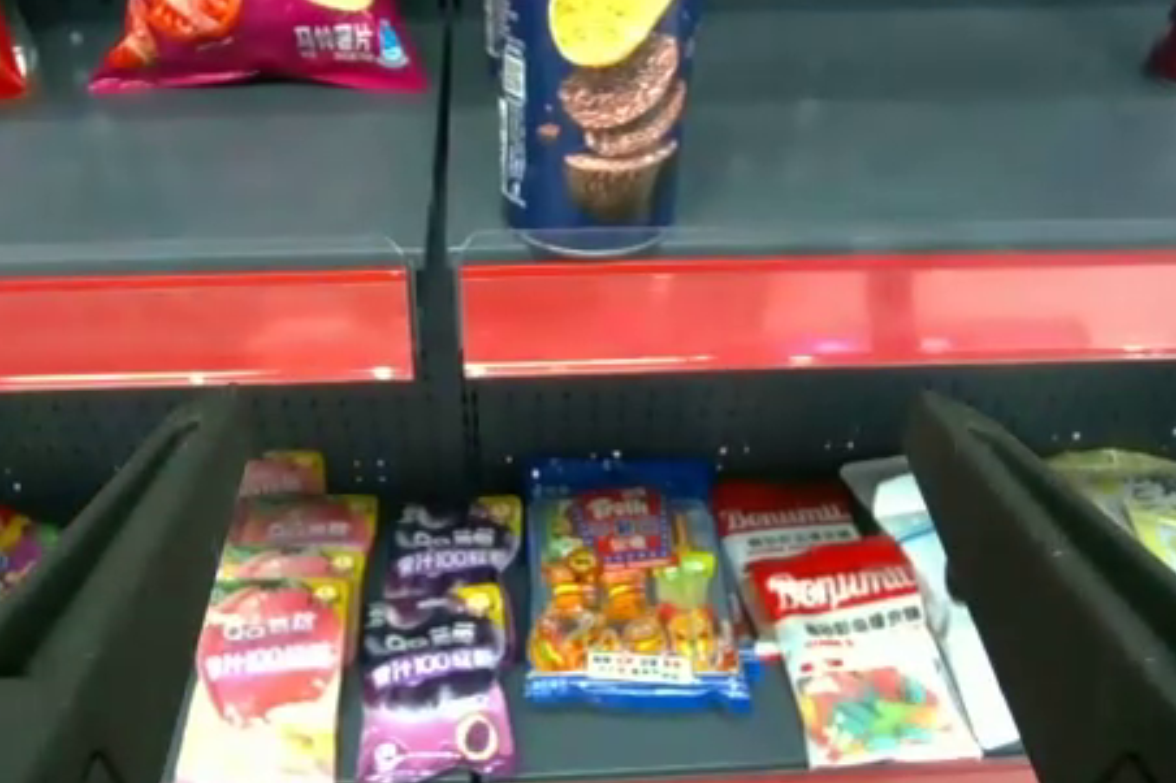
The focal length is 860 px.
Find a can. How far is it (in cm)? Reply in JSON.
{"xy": [599, 42], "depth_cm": 25.5}
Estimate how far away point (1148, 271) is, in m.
0.31
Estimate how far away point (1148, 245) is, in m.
0.30
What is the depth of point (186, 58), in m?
0.42
